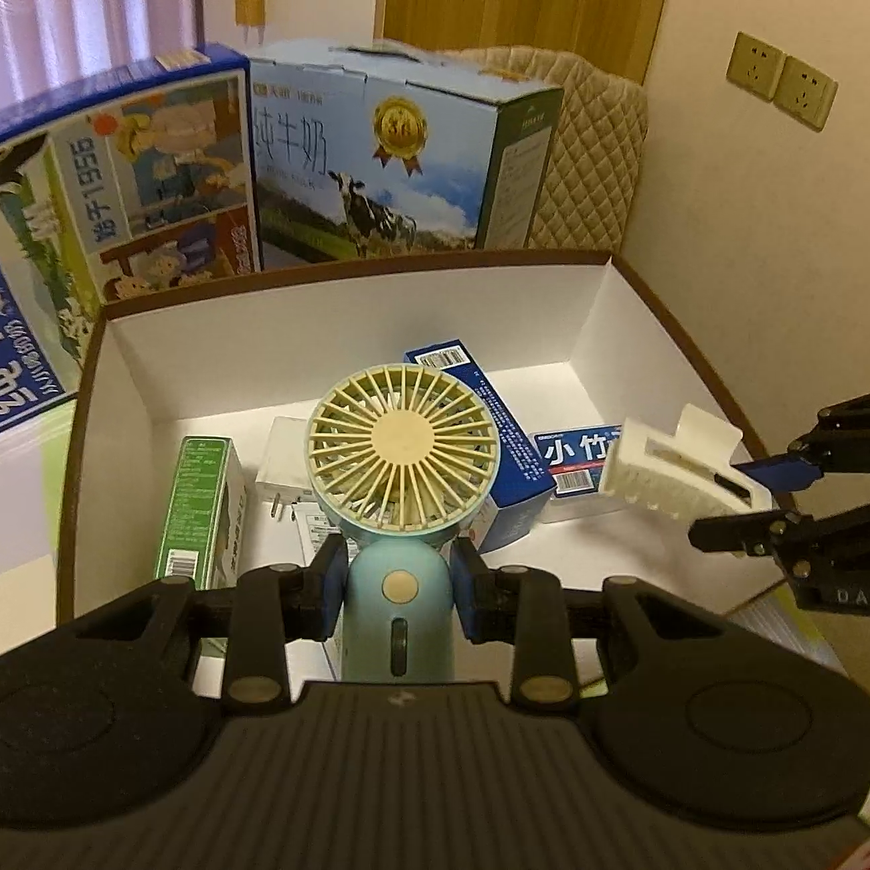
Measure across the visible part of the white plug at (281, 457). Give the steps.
Real span ≈ 5.9 cm
Edge pixels: (278, 416), (285, 505)
Span in the image = √((285 − 278)² + (505 − 416)²) = 89 px
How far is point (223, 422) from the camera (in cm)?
34.3
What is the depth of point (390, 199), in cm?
35.7
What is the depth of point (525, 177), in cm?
35.2
